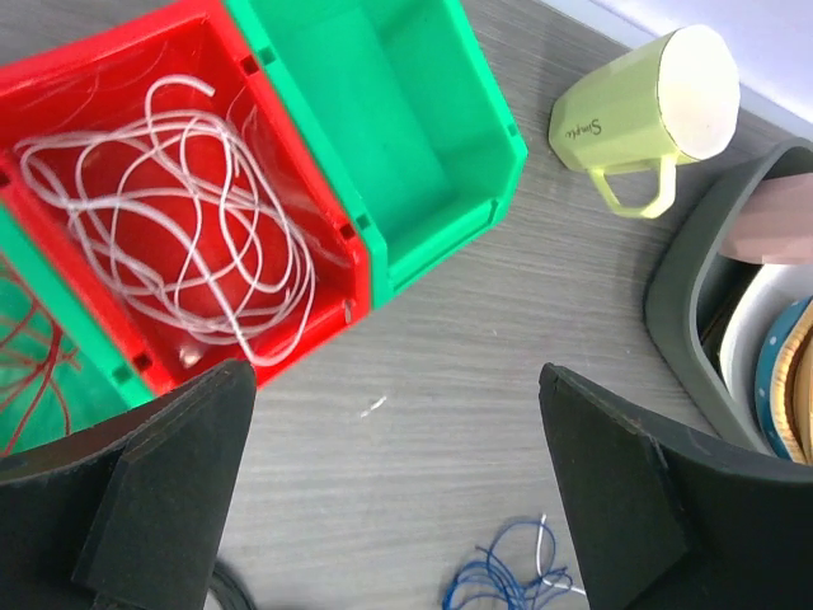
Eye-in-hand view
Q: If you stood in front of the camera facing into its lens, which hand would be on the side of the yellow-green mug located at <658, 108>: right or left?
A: left
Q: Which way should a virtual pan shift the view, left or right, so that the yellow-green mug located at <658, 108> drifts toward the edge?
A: left
